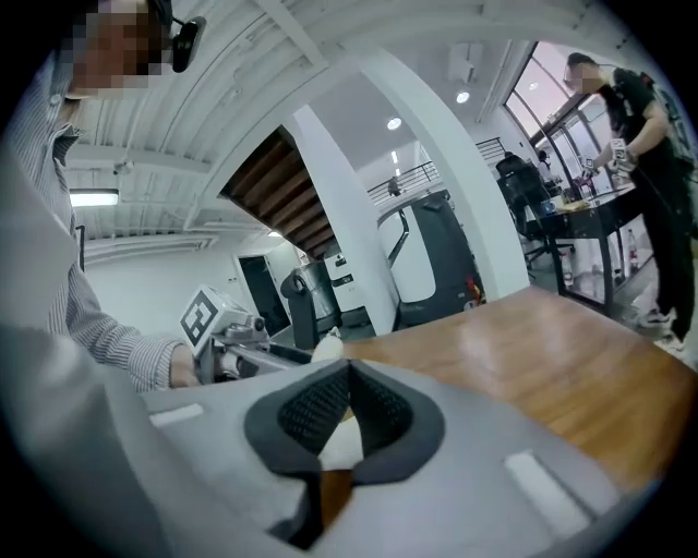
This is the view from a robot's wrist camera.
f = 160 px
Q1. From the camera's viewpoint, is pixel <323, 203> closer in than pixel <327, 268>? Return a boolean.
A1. true

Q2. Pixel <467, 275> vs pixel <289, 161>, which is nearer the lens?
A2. pixel <467, 275>

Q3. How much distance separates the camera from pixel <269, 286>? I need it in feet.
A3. approx. 12.4 feet

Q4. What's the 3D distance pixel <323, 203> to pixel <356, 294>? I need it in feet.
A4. approx. 3.6 feet

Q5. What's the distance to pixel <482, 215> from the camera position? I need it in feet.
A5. approx. 2.3 feet

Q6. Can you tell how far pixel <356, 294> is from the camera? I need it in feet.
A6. approx. 6.4 feet

